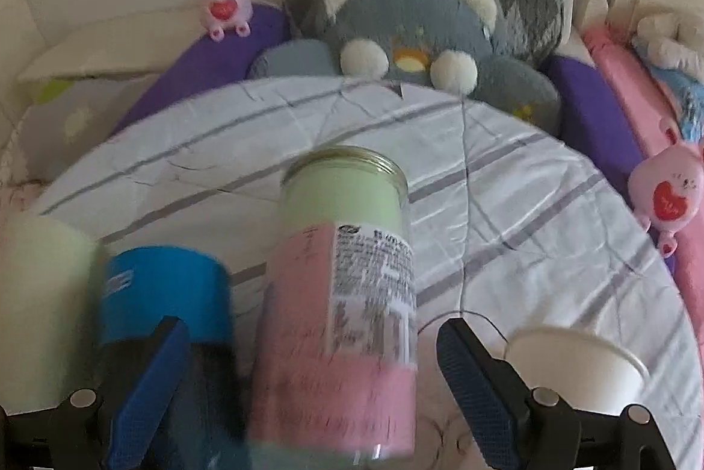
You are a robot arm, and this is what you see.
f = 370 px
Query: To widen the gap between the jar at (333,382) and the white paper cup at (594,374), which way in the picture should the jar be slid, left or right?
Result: Left
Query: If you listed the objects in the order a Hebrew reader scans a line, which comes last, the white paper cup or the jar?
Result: The jar
